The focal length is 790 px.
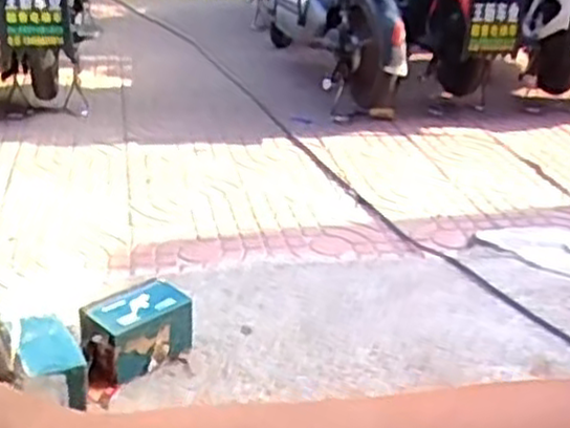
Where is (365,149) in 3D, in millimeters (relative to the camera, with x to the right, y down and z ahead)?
(243, -195, 2375)

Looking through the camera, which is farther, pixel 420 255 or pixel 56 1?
pixel 56 1

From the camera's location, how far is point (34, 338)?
1148mm

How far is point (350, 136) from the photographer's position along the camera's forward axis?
2.487 m

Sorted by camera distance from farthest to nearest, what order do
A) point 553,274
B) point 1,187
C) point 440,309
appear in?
point 1,187
point 553,274
point 440,309

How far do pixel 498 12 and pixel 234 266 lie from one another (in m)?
1.448

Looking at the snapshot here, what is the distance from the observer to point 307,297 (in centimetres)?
151.8

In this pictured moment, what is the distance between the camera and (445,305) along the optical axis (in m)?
1.518

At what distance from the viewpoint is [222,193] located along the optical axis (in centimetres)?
204.6

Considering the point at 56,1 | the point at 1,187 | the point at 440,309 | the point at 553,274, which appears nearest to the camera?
the point at 440,309

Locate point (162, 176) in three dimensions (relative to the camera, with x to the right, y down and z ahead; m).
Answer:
(-0.322, -0.098, 2.091)

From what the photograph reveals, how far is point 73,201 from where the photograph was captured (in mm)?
1931

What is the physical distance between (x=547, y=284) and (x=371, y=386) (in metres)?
0.578

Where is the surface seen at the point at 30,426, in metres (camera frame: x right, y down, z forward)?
(-0.060, 0.051, 0.190)

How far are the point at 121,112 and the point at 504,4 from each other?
129.9 centimetres

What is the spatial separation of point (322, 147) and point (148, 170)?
1.819 feet

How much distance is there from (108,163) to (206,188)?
310 millimetres

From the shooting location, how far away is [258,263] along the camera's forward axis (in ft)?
5.530

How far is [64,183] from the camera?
2041 mm

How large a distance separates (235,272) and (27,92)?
121.2 centimetres

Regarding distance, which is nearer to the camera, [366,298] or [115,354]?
[115,354]

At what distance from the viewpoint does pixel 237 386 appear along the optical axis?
4.198ft

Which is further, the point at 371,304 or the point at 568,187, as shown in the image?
the point at 568,187
